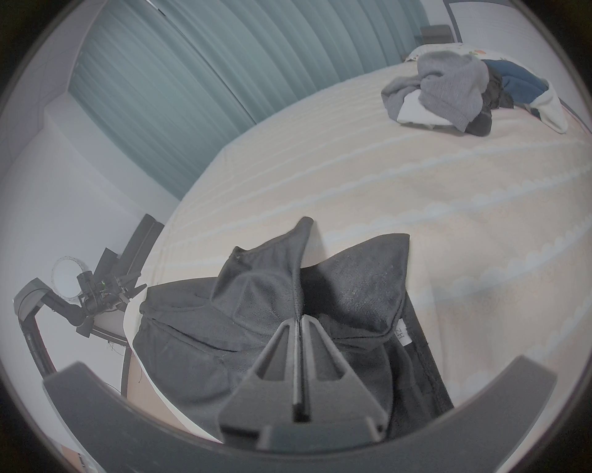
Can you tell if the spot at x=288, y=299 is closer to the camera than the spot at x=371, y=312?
no
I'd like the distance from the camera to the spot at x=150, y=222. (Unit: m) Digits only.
1.614
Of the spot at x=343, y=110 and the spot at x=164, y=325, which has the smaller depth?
spot at x=164, y=325
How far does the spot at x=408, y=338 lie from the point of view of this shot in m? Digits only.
0.087
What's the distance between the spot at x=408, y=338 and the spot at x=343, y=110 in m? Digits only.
0.527
